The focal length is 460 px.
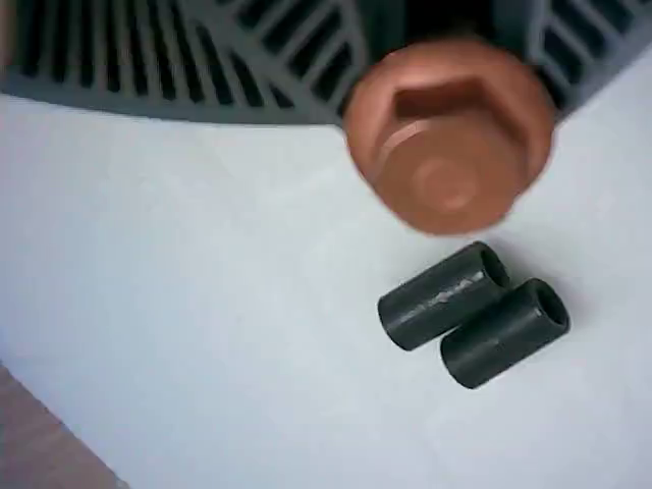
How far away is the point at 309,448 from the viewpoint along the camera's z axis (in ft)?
0.680

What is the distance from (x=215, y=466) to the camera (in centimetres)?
19.7

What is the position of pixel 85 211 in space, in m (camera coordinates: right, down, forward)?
(-0.117, -0.014, 0.237)

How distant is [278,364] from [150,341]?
0.061 metres

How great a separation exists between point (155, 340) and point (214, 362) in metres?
0.029

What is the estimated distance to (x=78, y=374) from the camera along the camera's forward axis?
20.7 cm

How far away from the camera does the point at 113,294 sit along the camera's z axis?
223mm

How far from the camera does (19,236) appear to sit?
0.226 metres

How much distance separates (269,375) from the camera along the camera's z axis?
0.715ft

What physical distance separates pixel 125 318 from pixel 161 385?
0.036 metres

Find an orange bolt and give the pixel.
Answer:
(448, 133)

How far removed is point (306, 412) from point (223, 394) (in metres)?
0.039

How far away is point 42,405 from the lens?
0.654 feet

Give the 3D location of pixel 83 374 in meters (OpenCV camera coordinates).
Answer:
(-0.103, 0.060, 0.207)

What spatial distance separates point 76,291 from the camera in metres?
0.221
